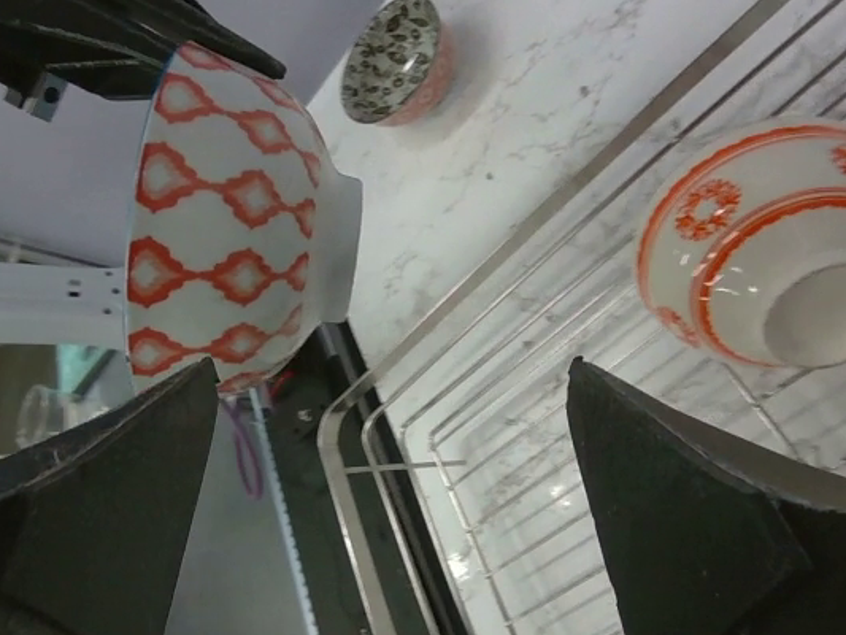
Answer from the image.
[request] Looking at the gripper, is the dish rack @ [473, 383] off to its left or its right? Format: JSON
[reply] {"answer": "right"}
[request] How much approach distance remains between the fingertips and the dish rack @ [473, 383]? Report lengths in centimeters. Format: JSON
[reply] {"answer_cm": 16.6}
